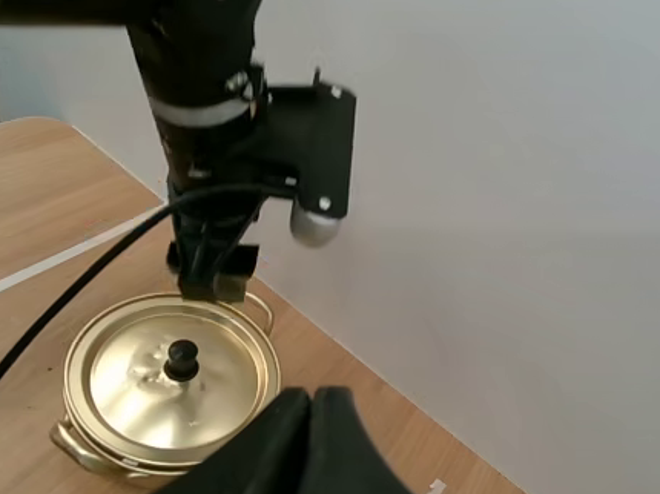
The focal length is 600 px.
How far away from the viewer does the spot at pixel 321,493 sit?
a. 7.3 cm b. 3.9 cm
a. 7.3 cm
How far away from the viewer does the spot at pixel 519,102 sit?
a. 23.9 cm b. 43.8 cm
b. 43.8 cm
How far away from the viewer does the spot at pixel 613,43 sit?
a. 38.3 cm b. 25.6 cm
a. 38.3 cm
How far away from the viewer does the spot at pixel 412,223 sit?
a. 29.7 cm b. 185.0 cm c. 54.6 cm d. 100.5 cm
c. 54.6 cm
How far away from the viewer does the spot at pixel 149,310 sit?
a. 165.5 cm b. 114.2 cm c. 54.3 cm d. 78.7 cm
c. 54.3 cm
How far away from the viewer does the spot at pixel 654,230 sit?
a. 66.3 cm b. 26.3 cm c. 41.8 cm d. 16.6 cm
c. 41.8 cm
